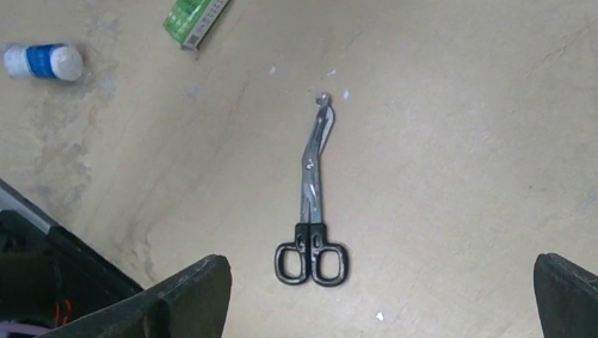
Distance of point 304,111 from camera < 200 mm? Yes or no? no
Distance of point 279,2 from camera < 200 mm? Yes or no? no
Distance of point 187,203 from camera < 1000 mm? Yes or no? yes
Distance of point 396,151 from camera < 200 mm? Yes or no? no
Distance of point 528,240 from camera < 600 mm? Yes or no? yes
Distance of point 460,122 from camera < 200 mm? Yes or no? no
